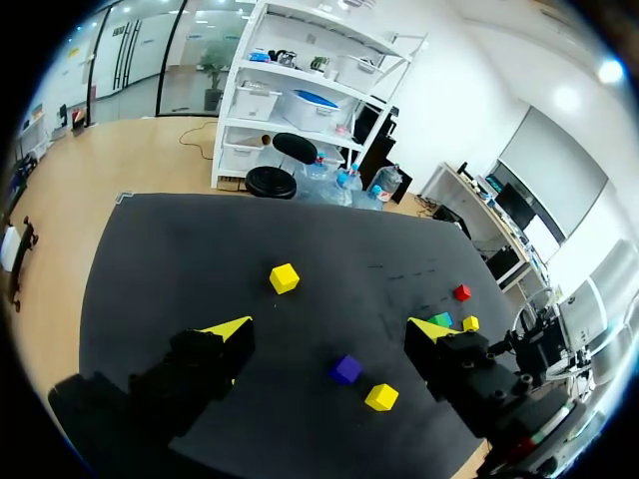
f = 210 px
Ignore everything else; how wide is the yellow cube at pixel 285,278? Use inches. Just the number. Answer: 1.5
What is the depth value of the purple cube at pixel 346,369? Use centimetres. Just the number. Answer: 23.3
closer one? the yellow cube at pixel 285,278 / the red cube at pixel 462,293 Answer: yellow cube
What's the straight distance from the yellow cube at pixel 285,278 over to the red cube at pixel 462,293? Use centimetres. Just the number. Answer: 45.2
